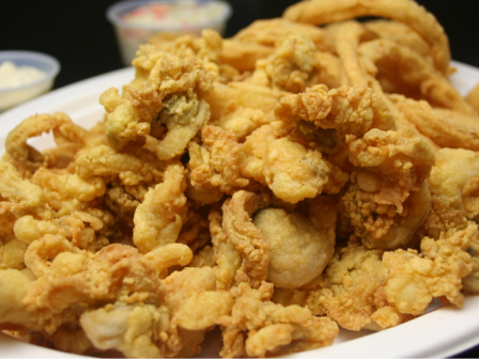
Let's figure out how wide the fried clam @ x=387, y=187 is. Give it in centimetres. 3.4
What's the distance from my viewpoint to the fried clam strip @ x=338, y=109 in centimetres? 26.0
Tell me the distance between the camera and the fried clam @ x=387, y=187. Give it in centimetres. 27.1
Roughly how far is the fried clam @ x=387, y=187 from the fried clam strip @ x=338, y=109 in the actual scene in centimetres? 4.1
